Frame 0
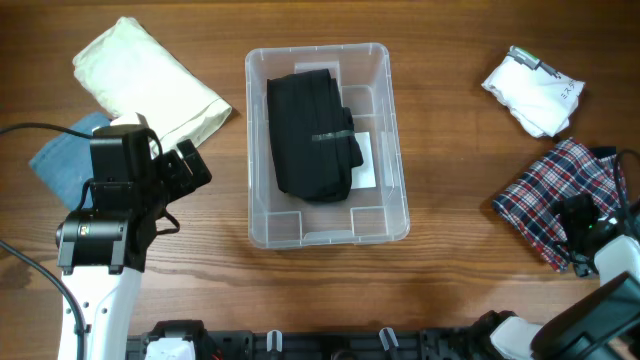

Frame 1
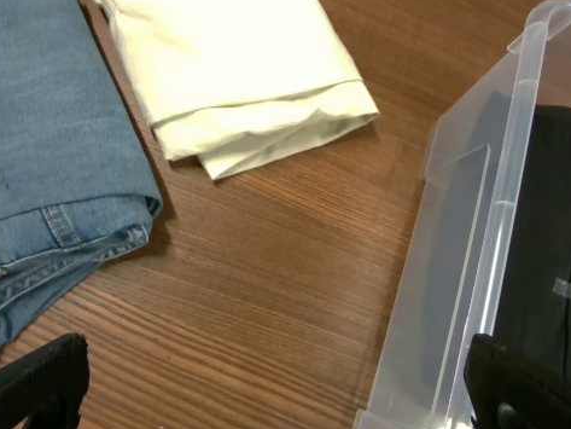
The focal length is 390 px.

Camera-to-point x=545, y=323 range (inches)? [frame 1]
11.7 in
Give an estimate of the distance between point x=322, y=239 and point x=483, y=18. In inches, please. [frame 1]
11.9 in
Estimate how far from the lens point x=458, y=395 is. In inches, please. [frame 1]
7.8 in
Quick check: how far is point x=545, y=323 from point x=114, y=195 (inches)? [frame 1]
12.8 in
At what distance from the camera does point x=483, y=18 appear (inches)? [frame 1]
16.2 in
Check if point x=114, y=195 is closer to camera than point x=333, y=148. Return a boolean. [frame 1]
true
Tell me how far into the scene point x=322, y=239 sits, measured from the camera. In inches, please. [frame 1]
12.9 in
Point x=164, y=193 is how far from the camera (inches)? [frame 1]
12.1 in
